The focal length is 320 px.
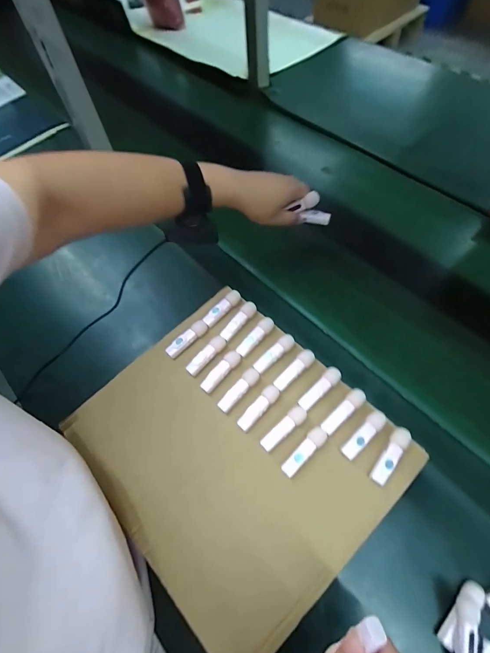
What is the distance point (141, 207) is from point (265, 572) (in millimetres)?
423

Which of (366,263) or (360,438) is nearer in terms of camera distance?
(360,438)

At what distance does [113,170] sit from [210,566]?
0.425 m

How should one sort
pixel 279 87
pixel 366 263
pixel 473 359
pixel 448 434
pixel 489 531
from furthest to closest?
pixel 279 87, pixel 366 263, pixel 473 359, pixel 448 434, pixel 489 531

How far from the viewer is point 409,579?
0.329 meters

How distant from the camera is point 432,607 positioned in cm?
31.3

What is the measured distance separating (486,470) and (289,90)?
99.2 centimetres

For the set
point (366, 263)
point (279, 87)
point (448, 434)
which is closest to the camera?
point (448, 434)

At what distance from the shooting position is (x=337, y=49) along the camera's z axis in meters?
0.954

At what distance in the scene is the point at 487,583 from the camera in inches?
12.28

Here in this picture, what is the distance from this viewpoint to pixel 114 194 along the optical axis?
0.367m

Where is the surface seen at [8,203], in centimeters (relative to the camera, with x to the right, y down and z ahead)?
(-20.8, -10.6, 29.7)

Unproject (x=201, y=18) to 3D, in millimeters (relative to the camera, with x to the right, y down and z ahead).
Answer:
(-140, -1006, 1157)

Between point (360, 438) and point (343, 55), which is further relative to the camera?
point (343, 55)

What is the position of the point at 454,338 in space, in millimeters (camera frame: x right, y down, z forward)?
(321, 22, 487)

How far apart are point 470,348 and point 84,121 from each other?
92.0cm

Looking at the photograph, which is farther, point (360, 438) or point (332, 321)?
point (332, 321)

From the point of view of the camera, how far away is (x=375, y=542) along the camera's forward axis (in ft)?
1.154

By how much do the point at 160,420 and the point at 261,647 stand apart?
25.3 centimetres

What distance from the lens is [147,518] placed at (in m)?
0.341

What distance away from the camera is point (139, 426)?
15.90 inches

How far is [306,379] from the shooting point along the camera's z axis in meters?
0.408

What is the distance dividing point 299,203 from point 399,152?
1.948ft
